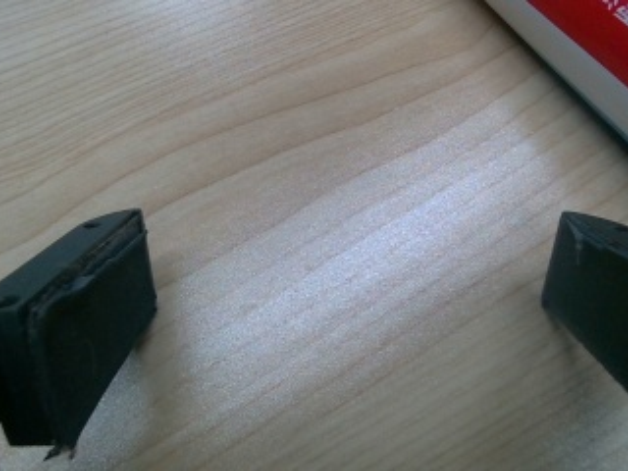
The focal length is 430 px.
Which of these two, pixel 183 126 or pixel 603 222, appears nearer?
pixel 603 222

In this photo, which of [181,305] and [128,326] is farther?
[181,305]

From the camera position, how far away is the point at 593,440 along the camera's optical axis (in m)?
0.089

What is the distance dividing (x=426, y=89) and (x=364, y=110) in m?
0.021

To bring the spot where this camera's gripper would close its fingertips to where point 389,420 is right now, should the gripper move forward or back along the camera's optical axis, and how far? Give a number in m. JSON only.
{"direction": "back", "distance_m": 0.021}

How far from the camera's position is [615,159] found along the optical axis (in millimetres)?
116

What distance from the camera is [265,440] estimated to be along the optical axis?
0.294 ft

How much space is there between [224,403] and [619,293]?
0.255ft

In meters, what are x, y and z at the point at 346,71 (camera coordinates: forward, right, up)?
(0.128, 0.010, 0.049)

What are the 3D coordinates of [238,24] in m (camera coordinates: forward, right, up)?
(0.135, -0.024, 0.067)

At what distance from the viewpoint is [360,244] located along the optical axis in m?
0.106

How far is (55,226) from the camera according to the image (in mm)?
108

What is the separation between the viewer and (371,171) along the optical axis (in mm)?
114

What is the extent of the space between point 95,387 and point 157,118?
0.078 m

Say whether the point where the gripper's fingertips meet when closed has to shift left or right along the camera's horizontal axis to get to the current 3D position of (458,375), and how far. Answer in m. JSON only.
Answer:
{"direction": "right", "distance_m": 0.020}

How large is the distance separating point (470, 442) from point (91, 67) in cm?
14.2

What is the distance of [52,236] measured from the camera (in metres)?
0.107

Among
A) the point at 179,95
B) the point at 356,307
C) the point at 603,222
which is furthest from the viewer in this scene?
the point at 179,95

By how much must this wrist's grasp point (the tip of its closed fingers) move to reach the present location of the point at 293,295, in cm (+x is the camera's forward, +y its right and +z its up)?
(-1.0, -1.7, -1.2)

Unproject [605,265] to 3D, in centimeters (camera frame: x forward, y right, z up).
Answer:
(6.9, 4.8, -0.5)

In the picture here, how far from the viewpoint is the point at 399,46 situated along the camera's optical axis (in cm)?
13.2

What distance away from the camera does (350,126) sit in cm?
12.0

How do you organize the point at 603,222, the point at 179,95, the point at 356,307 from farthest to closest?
the point at 179,95 > the point at 356,307 > the point at 603,222

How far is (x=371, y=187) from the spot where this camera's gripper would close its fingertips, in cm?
1.5

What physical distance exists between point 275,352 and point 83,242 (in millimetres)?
46

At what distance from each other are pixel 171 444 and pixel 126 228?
0.046 m

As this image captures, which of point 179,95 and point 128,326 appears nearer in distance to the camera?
point 128,326
